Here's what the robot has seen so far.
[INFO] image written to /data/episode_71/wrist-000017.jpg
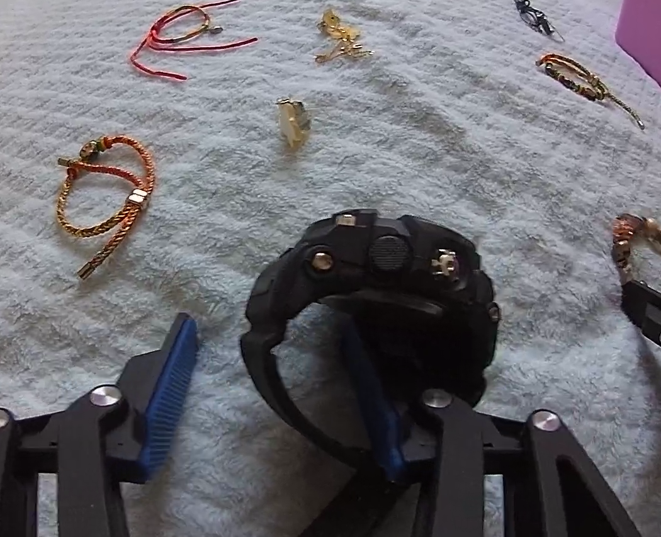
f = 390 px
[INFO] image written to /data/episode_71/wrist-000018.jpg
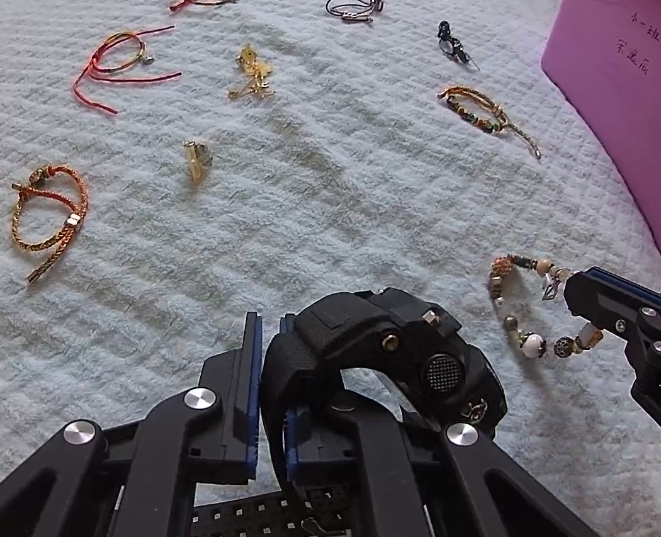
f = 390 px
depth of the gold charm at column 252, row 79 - 24.0 cm
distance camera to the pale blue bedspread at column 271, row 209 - 19.2 cm
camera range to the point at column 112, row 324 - 14.6 cm
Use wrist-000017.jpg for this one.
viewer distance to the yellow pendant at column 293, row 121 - 15.4 cm
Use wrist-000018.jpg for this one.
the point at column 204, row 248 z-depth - 17.3 cm
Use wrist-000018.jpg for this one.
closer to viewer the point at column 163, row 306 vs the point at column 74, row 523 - the point at column 74, row 523
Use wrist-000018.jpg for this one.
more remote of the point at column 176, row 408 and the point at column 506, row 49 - the point at column 506, row 49
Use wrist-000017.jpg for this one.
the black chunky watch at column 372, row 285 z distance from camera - 8.2 cm
